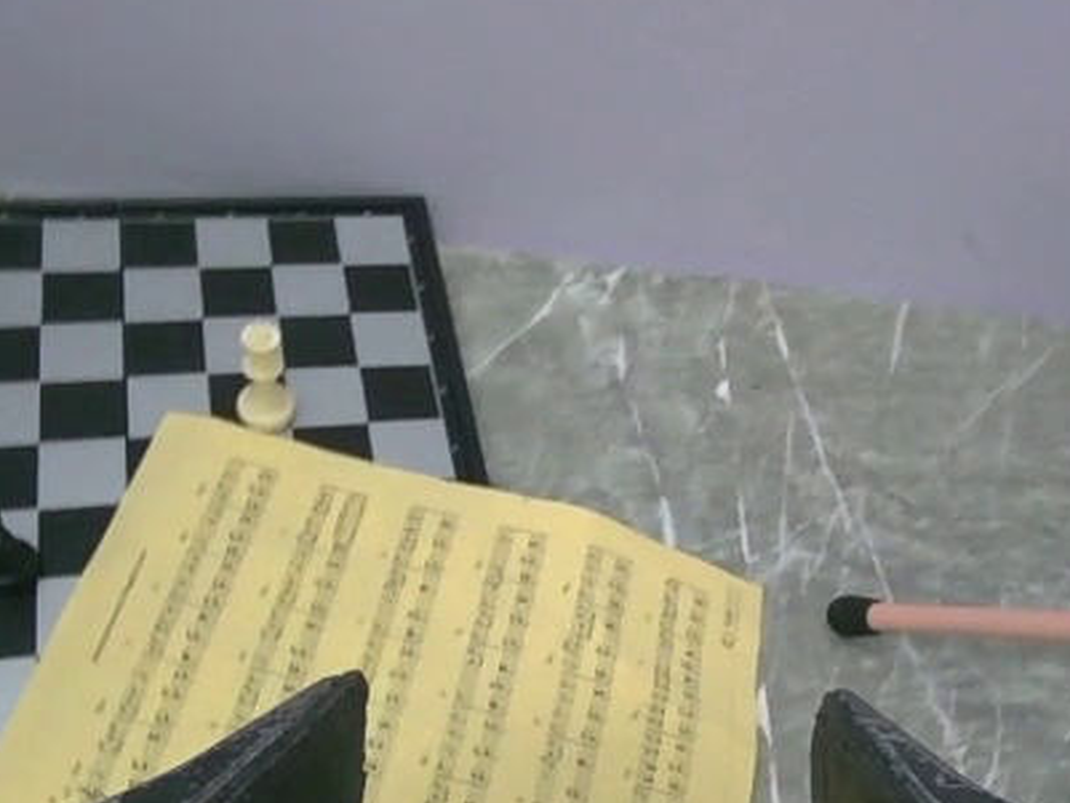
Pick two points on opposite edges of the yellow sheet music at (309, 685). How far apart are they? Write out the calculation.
Physical size ≈ 29.6 cm
Endpoints: (57, 625), (750, 790)
Apparent size = √((750 - 57)² + (790 - 625)²) = 712 px
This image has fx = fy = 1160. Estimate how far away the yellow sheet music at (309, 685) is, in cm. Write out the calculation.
Distance from the camera = focal length · physical size / apparent size = 1160 · 29.6 / 712 = 48.2 cm
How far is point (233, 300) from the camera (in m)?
0.573
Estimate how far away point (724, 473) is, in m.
0.606
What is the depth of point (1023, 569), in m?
0.615
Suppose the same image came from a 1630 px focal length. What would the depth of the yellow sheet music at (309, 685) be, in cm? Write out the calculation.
Distance from the camera = focal length · physical size / apparent size = 1630 · 29.6 / 712 = 67.8 cm
